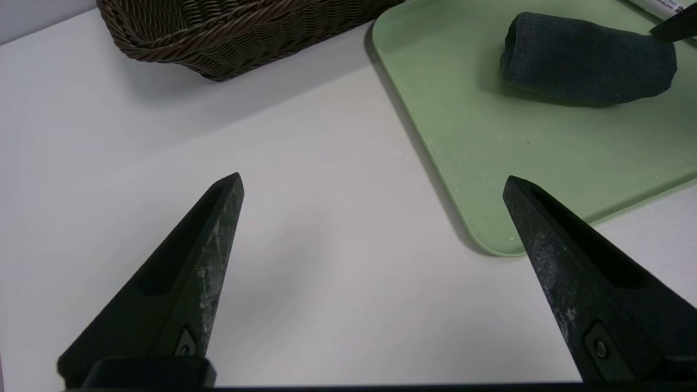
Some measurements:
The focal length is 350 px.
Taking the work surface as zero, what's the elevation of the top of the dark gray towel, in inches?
Around 1.9 inches.

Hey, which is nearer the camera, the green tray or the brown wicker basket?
The brown wicker basket.

